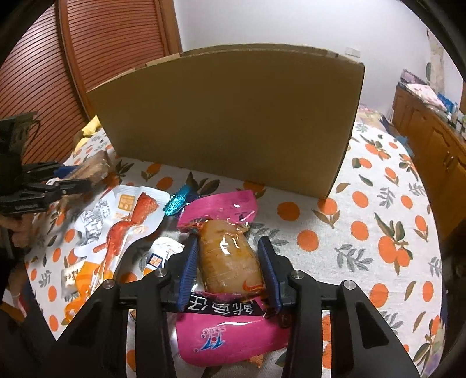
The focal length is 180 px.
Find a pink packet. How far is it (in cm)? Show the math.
Pixel: (236, 208)
Endpoints: (180, 215), (257, 206)
Size in the image = sqrt((257 - 180)^2 + (215 - 206)^2) = 78 px
True size ≈ 5.6 cm
Depth = focal length * true size / size in the image = 180 * 5.6 / 78 = 12.9 cm
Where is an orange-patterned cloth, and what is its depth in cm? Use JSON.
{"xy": [372, 234], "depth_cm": 12.0}
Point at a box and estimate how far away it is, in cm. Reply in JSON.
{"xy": [267, 114], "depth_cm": 11.4}
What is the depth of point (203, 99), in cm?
12.3
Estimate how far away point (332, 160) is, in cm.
11.9
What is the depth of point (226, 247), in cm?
10.0
